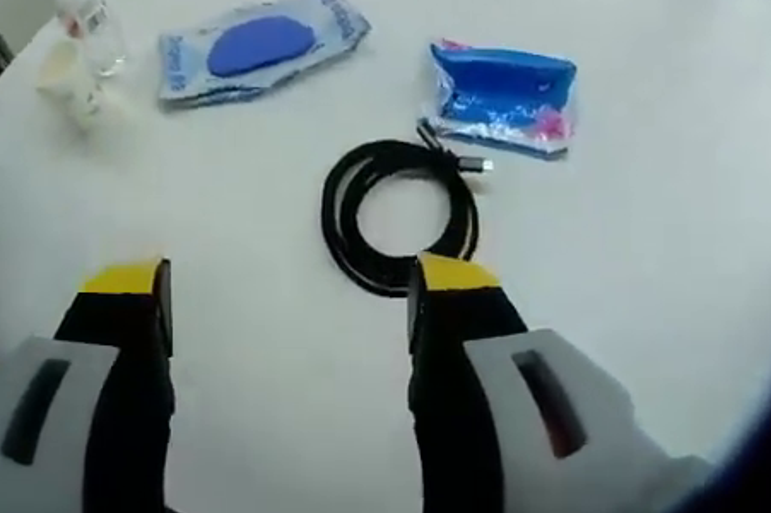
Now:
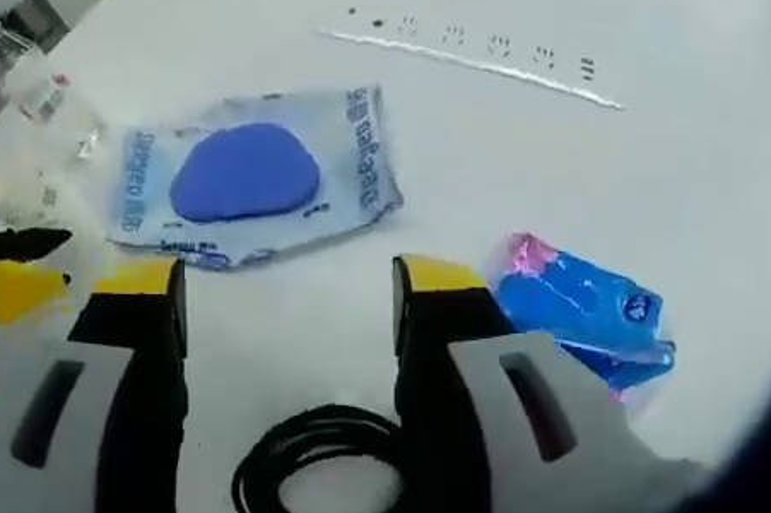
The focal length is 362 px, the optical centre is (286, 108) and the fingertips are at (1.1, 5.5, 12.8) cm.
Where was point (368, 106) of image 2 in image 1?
out of view
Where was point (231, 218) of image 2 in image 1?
[257, 66]
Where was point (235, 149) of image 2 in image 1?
[249, 32]
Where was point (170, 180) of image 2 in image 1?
[204, 57]
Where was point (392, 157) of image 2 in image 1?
[359, 11]
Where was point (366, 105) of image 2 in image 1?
out of view
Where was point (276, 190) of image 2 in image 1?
[286, 46]
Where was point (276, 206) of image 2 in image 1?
[289, 53]
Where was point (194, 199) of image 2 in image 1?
[226, 63]
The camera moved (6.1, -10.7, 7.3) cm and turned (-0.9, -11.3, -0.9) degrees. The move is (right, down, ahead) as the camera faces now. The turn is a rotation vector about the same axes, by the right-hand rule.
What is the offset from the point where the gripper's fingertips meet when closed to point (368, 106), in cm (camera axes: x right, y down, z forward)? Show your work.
Match in image 1: out of view, so can't triangulate
Depth ≈ 28.6 cm
Right of the camera = (x − centre x) × depth / focal length = (368 − 286) × 28.6 / 362 = 6.5 cm
Down from the camera = (y − centre y) × depth / focal length = (106 − 108) × 28.6 / 362 = -0.2 cm
From the fingertips = (right, down, depth) − fingertips = (6.5, -0.2, 28.6) − (1.1, 5.5, 12.8) = (5.4, -5.7, 15.8) cm
Between the fingers? no
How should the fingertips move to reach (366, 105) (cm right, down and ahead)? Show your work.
Match in image 1: out of view, so can't triangulate
Depth ≈ 28.8 cm
Right of the camera = (x − centre x) × depth / focal length = (366 − 286) × 28.8 / 362 = 6.4 cm
Down from the camera = (y − centre y) × depth / focal length = (105 − 108) × 28.8 / 362 = -0.2 cm
From the fingertips = (right, down, depth) − fingertips = (6.4, -0.2, 28.8) − (1.1, 5.5, 12.8) = (5.3, -5.7, 16.0) cm
Between the fingers? no
